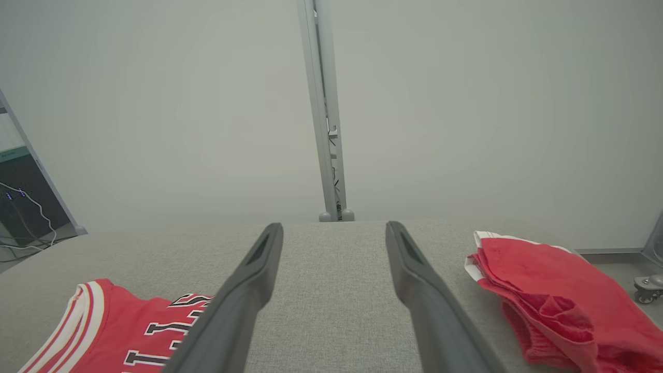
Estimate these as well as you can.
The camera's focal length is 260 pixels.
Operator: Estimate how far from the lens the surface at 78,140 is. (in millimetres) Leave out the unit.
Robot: 804
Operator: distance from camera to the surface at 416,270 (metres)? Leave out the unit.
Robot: 0.081
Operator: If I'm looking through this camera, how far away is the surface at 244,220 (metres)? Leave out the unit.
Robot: 0.861
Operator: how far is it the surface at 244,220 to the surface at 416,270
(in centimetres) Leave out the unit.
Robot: 84.3
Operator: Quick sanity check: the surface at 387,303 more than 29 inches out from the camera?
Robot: No.
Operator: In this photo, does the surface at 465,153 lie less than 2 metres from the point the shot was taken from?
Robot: Yes.
